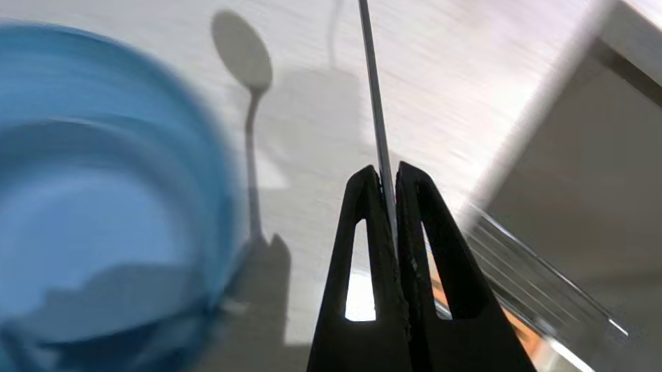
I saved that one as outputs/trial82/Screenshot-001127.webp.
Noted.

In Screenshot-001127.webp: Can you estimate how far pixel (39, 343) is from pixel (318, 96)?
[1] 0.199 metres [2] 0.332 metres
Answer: [1]
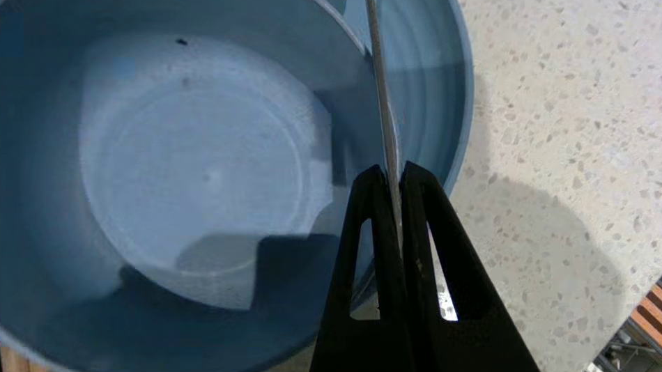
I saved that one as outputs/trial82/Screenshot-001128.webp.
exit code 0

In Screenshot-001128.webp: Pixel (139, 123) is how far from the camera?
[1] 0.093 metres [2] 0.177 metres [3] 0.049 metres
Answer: [2]
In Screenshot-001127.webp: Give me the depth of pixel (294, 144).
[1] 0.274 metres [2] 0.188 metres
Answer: [1]
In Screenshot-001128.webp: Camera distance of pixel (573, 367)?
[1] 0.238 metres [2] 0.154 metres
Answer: [2]
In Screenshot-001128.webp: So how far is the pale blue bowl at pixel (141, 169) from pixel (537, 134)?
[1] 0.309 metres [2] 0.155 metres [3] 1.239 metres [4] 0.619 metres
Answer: [2]
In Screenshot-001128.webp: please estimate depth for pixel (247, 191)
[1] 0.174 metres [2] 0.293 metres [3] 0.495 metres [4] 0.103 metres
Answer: [1]
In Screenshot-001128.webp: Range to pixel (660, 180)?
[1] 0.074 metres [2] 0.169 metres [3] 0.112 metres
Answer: [2]
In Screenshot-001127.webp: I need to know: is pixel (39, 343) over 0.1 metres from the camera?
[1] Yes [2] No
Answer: [1]
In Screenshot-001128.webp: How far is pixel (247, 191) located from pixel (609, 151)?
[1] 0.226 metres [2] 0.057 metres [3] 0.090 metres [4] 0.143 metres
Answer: [4]
